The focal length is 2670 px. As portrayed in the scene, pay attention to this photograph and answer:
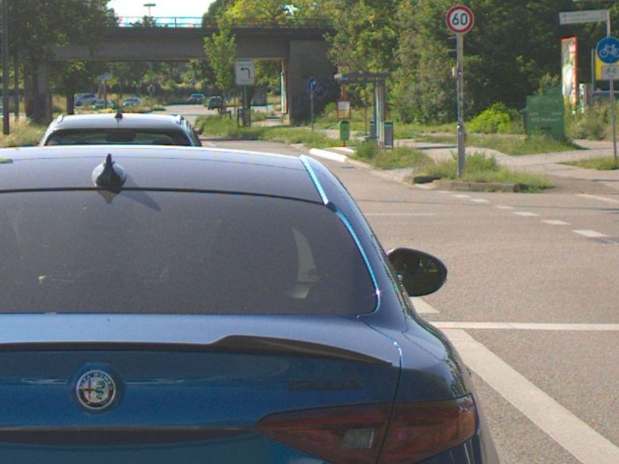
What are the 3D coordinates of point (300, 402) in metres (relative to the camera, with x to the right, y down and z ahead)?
(-0.02, 0.34, 5.34)

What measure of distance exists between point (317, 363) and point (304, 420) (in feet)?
0.74

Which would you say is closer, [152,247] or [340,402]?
[340,402]

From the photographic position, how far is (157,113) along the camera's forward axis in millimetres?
21754

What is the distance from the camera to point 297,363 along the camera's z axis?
5.55 meters

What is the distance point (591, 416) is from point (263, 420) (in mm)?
8516

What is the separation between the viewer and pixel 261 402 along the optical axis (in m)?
5.32

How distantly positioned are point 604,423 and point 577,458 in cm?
135

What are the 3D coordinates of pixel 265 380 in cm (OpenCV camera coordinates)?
(-9, 30, 539)

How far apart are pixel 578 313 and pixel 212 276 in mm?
14659

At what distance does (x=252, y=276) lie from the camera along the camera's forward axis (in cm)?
579

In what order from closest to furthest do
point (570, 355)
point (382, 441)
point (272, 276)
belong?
point (382, 441), point (272, 276), point (570, 355)

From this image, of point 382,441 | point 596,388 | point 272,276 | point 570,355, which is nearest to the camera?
point 382,441

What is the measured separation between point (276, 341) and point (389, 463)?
0.36 metres

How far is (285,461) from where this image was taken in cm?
538

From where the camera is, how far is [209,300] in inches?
215

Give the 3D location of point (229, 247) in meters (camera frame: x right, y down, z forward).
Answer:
(-0.18, 0.03, 5.94)

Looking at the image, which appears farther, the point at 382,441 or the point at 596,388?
the point at 596,388

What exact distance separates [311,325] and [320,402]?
439mm

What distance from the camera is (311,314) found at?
5.78m

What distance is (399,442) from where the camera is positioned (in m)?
5.42

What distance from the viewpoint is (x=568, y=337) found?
1815 centimetres

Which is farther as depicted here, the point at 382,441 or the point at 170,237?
the point at 170,237
